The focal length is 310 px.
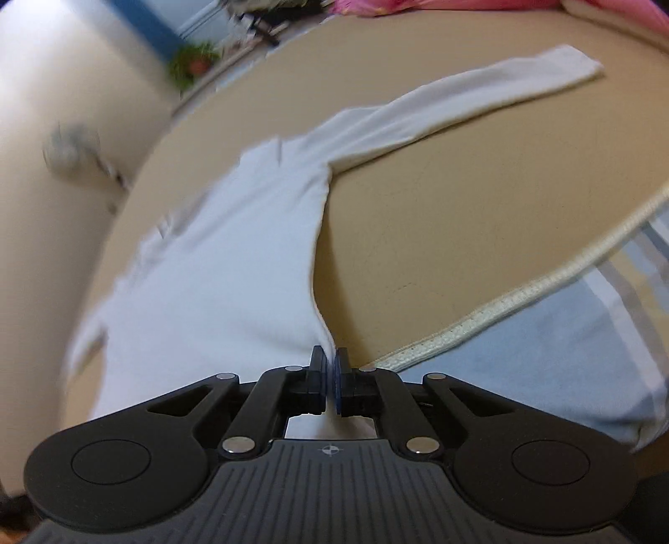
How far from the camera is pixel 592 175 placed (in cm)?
21.1

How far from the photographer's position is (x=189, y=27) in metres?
1.682

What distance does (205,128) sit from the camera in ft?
3.070

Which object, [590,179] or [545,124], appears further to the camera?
[545,124]

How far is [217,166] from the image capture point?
0.652 meters

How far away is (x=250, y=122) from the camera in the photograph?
0.699m

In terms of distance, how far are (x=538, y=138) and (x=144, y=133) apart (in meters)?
2.266

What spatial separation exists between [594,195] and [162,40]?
277.0 centimetres

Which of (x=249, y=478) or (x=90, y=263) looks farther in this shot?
(x=90, y=263)

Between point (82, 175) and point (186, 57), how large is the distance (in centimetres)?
110.8

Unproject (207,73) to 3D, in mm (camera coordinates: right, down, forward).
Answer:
(-865, -1436, 1711)

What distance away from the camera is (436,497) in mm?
43

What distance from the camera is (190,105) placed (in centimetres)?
170.5

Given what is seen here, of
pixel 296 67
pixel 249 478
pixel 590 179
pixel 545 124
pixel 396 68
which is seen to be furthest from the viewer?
pixel 296 67

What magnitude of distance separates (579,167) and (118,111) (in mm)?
2356

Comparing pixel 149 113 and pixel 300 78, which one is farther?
pixel 149 113

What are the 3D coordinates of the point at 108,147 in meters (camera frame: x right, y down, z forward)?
(-1.572, -0.930, 1.648)

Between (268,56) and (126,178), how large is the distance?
53.85 inches

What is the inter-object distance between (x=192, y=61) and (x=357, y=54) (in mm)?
1822

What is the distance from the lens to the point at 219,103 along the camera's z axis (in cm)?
106.6

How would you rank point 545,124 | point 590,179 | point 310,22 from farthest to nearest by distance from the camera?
point 310,22 > point 545,124 > point 590,179

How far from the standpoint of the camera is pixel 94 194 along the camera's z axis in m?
1.680

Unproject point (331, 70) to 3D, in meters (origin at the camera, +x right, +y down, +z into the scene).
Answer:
(-0.001, -0.503, 0.636)
